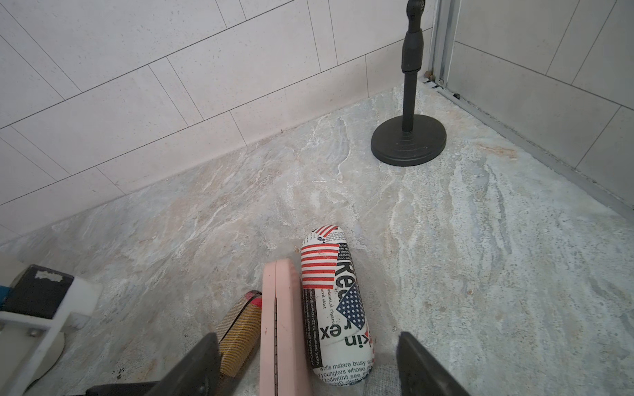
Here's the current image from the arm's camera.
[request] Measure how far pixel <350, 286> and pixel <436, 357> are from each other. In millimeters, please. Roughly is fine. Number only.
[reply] 96
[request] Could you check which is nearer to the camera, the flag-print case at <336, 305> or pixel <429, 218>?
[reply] flag-print case at <336, 305>
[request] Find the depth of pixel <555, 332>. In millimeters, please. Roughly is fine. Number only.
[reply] 209
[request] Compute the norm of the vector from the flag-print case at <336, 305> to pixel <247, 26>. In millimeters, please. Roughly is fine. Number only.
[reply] 462
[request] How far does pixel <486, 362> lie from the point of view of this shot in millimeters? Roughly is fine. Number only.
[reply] 205
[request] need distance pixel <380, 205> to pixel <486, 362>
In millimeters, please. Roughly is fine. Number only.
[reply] 190
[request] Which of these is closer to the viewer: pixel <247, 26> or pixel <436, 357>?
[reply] pixel <436, 357>
